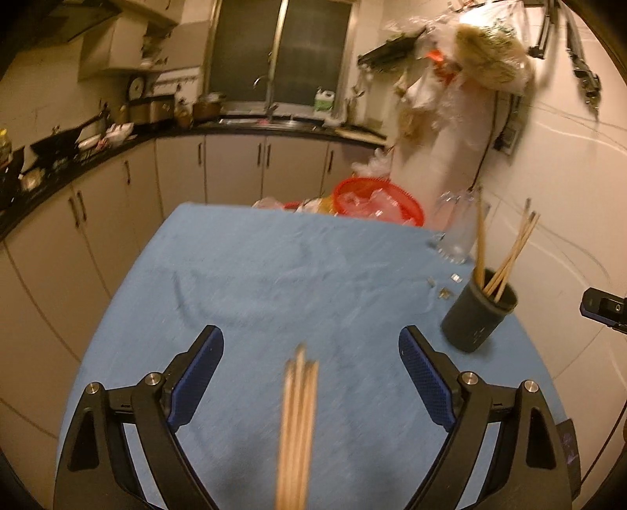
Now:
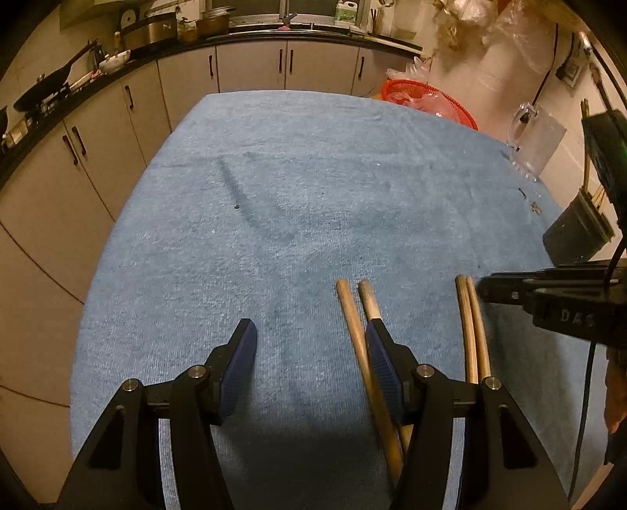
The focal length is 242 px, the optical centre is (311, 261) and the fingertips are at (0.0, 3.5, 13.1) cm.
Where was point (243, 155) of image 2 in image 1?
[190, 271]
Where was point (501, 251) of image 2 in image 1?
[368, 341]
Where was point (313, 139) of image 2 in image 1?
[240, 258]
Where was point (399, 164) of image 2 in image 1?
[296, 277]
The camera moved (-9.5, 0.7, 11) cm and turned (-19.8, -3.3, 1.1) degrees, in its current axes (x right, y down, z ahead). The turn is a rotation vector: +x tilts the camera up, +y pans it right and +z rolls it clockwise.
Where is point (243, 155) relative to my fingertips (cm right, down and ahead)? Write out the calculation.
Match in image 1: (190, 271)
Lens distortion: too large to triangulate
Depth ≈ 20.7 cm
Right of the camera ≈ -6.5 cm
Down from the camera ≈ -10.0 cm
Offset = (right, down, depth) - fingertips = (-6.5, -10.0, 20.7) - (0.0, 3.5, 13.1) = (-6.5, -13.5, 7.6) cm
Between the fingers? no
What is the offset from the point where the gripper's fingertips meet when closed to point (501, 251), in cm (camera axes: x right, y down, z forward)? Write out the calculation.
Match in image 1: (368, 341)
Lens distortion: too large to triangulate
Depth ≈ 17.9 cm
Right of the camera ≈ 18.2 cm
Down from the camera ≈ -1.0 cm
Offset = (right, down, depth) - fingertips = (18.2, -1.0, 17.9) - (0.0, 3.5, 13.1) = (18.2, -4.5, 4.8) cm
Between the fingers? no
